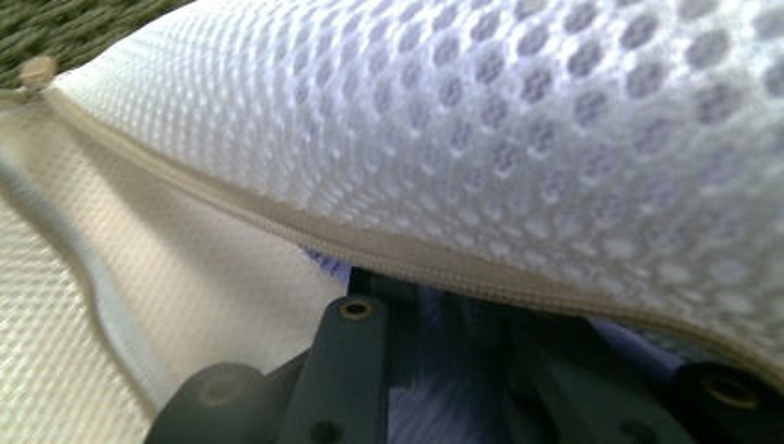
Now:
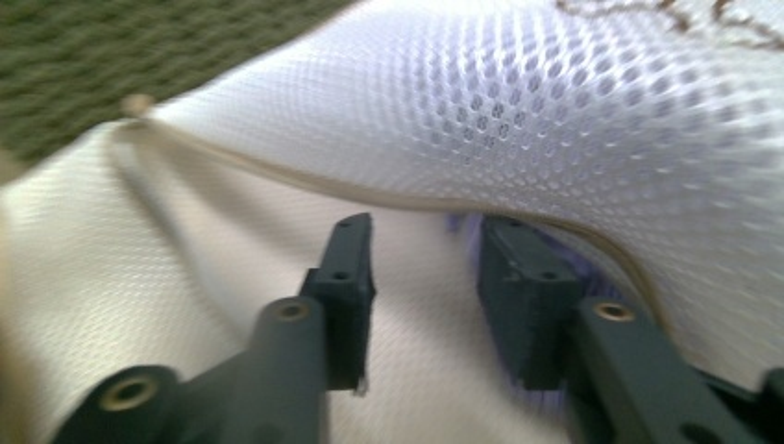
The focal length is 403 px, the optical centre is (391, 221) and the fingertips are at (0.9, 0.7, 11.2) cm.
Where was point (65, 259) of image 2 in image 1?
out of view
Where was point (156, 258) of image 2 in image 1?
[45, 276]
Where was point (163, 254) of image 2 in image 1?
[55, 271]
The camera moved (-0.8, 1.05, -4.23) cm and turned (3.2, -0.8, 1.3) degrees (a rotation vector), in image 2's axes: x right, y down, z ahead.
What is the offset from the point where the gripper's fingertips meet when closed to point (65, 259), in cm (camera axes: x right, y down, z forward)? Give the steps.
Match in image 1: out of view, so can't triangulate
Depth ≈ 17.4 cm
Right of the camera = (x − centre x) × depth ÷ focal length = (65 − 391) × 17.4 ÷ 403 = -14.1 cm
Down from the camera = (y − centre y) × depth ÷ focal length = (259 − 221) × 17.4 ÷ 403 = 1.6 cm
Offset = (right, down, depth) − fingertips = (-14.1, 1.6, 17.4) − (0.9, 0.7, 11.2) = (-15.0, 0.9, 6.2) cm
Between the fingers? no
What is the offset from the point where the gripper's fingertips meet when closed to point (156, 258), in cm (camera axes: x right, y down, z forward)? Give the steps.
Match in image 1: (45, 276)
Lens distortion: small
Corrected for the turn = (45, 276) rotated by (-3.2, 0.8, -1.3) degrees = (53, 306)
Parallax in x = 53 − 156 = -103 px
Pixels from centre = 53 − 391 = -338 px
Depth = (focal length × move right − pixels from centre × move ahead) ÷ parallax = (403 × (-0.8) − (-338) × (-4.23)) ÷ (-103) = (-322.4 − 1429.74) ÷ (-103) = -1752.14 ÷ (-103) = 17.0 cm
Right of the camera = (x − centre x) × depth ÷ focal length = (156 − 391) × 17.0 ÷ 403 = -9.9 cm
Down from the camera = (y − centre y) × depth ÷ focal length = (258 − 221) × 17.0 ÷ 403 = 1.6 cm
Offset = (right, down, depth) − fingertips = (-9.9, 1.6, 17.0) − (0.9, 0.7, 11.2) = (-10.8, 0.9, 5.8) cm
Between the fingers? no
